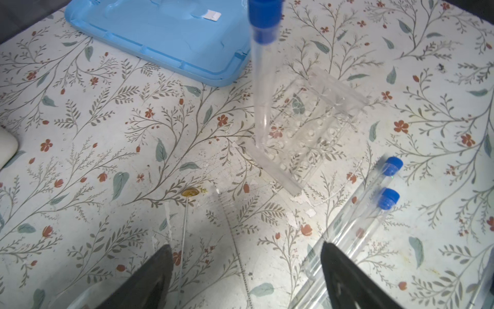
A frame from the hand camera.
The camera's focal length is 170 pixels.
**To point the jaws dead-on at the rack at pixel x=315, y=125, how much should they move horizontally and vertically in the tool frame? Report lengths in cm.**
Right: 9.3 cm, up: 1.6 cm.

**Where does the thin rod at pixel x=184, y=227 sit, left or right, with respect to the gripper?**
Left.

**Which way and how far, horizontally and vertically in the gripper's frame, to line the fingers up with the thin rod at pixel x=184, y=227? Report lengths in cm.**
Left: 6.9 cm, down: 6.8 cm.

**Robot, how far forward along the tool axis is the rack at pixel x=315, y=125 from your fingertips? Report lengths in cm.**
Around 16.0 cm.

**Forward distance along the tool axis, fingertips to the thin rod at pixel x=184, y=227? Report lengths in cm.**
Around 8.0 cm.

